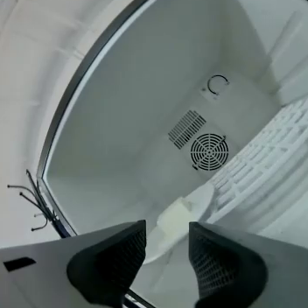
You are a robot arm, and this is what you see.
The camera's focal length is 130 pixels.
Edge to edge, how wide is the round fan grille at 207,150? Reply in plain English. Close to 8.8 centimeters.
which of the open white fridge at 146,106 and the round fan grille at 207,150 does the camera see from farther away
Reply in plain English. The round fan grille is deeper.
